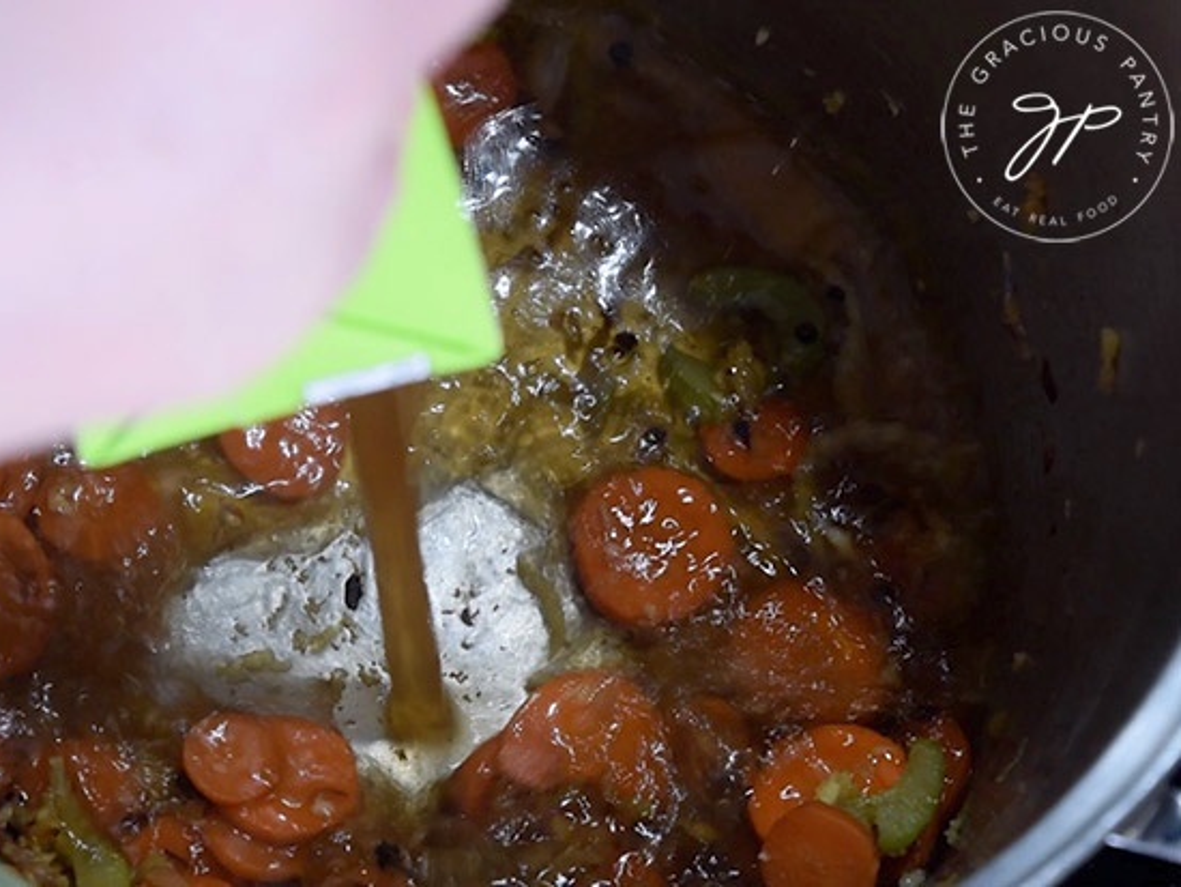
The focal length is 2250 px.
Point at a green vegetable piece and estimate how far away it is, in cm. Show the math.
Position in the image: (769, 306)
Edge pixels: (709, 269), (823, 346)
Span in pixels = sqrt((823 - 709)**2 + (346 - 269)**2) = 138 px
Actual span ~ 2.3 cm
Depth = focal length * actual span / span in pixels = 2250 * 2.3 / 138 = 37.5 cm
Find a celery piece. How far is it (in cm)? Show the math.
Position in the image: (909, 797)
Edge pixels: (885, 853), (935, 742)
Span in pixels = sqrt((935 - 885)**2 + (853 - 742)**2) = 122 px
Actual span ~ 1.8 cm
Depth = focal length * actual span / span in pixels = 2250 * 1.8 / 122 = 33.2 cm
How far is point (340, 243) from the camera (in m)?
0.219
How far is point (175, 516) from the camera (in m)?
0.366
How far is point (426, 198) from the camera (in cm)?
25.1
